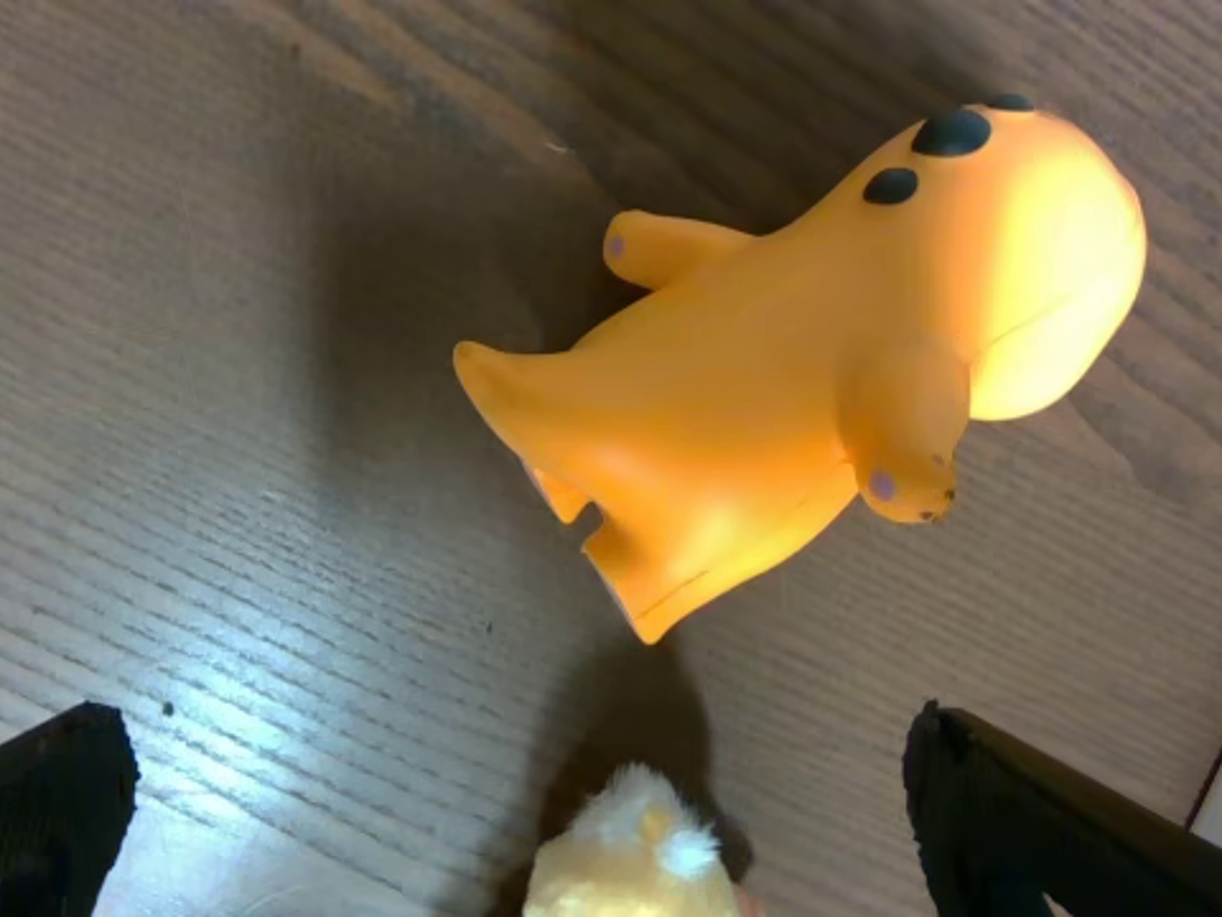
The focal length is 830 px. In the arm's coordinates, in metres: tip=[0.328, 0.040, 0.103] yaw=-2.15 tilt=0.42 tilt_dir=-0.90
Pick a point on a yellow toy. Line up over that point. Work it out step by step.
Yellow toy: at (632, 864)
Going straight down, the gripper lands at: (442, 568)
Error right in the image: about 0.038 m
Error up in the image: about -0.056 m
Image right, in the arm's axes = (cos(yaw), sin(yaw)) = (cos(-2.15), sin(-2.15)) = (-0.547, -0.837)
Image up, in the arm's axes = (-sin(yaw), cos(yaw)) = (0.837, -0.547)
Move = error right * image right + error up * image up = 0.038 * (-0.547, -0.837) + (-0.056) * (0.837, -0.547) = (-0.068, -0.001) m
New position = tip + move = (0.328, 0.040) + (-0.068, -0.001) = (0.260, 0.039) m
Length of the move = sqrt((-0.068)^2 + (-0.001)^2) = 0.068 m
Already lined up (within 0.02 m)? 0.068 >= 0.02, so no
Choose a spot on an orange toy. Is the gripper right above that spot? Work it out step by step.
Orange toy: at (772, 393)
Going straight down, the gripper lands at: (442, 568)
Error right in the image: about 0.057 m
Error up in the image: about 0.043 m
Image right, in the arm's axes = (cos(yaw), sin(yaw)) = (cos(-2.15), sin(-2.15)) = (-0.547, -0.837)
Image up, in the arm's axes = (-sin(yaw), cos(yaw)) = (0.837, -0.547)
Move = error right * image right + error up * image up = 0.057 * (-0.547, -0.837) + 0.043 * (0.837, -0.547) = (0.005, -0.071) m
New position = tip + move = (0.328, 0.040) + (0.005, -0.071) = (0.333, -0.031) m
Length of the move = sqrt(0.005^2 + (-0.071)^2) = 0.071 m
Lined up (within 0.02 m)? 0.071 >= 0.02, so no
